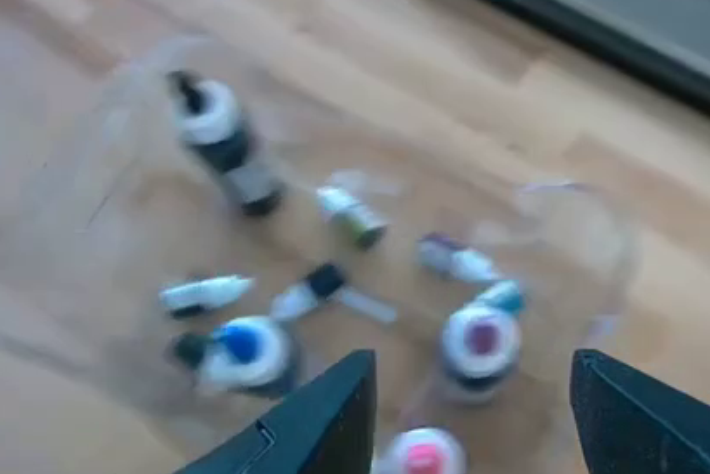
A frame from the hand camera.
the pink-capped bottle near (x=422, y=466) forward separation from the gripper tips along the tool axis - 0.080 m
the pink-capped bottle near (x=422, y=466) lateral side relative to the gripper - left
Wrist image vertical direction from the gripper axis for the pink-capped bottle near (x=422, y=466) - down
